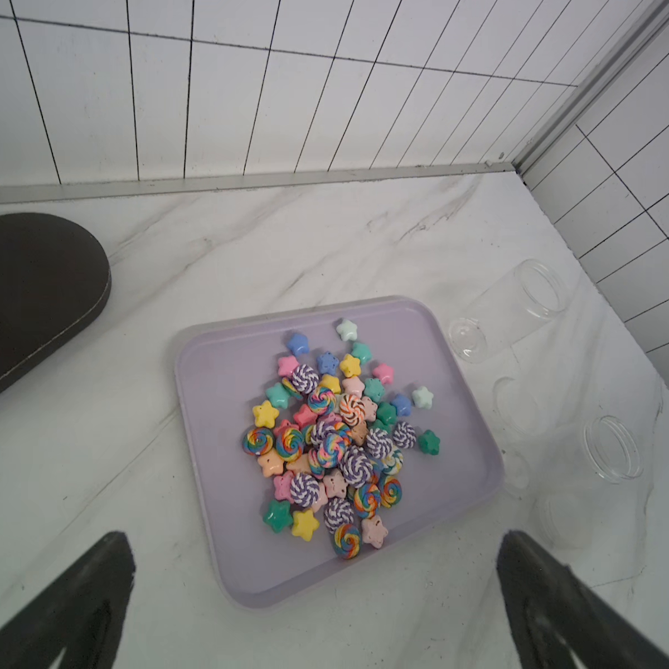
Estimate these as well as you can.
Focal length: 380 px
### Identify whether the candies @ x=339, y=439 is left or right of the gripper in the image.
right

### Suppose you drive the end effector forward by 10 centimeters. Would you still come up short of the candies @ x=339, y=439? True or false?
true

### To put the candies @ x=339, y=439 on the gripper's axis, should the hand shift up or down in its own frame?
down

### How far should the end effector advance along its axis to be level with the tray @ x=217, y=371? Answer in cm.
about 22.8 centimeters

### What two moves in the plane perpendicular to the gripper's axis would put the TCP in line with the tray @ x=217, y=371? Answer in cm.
8.1 centimeters to the left, 9.3 centimeters down

